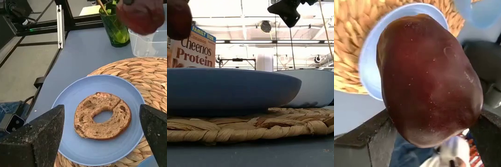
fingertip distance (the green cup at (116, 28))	0.360 m
